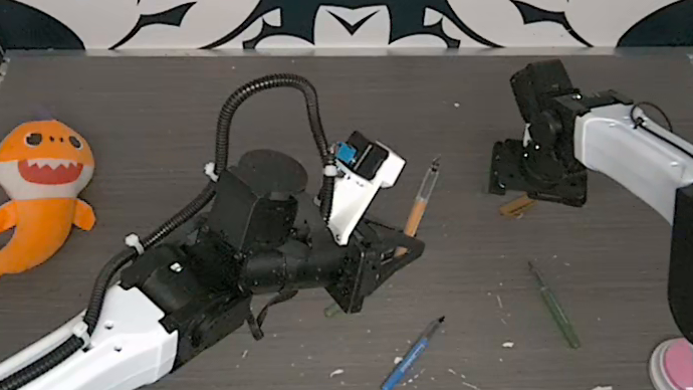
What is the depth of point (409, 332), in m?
0.933
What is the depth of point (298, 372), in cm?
90.4
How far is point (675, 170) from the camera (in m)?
0.625
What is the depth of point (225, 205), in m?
0.579
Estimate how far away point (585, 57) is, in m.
1.292
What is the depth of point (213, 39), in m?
1.276
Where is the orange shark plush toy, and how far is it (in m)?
(43, 167), 0.988 m
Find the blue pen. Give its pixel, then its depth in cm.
(412, 355), 91.1 cm
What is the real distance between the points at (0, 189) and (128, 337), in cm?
57.6
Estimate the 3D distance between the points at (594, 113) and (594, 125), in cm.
2.0
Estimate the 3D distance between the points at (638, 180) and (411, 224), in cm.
20.6
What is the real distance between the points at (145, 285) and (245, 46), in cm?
77.7
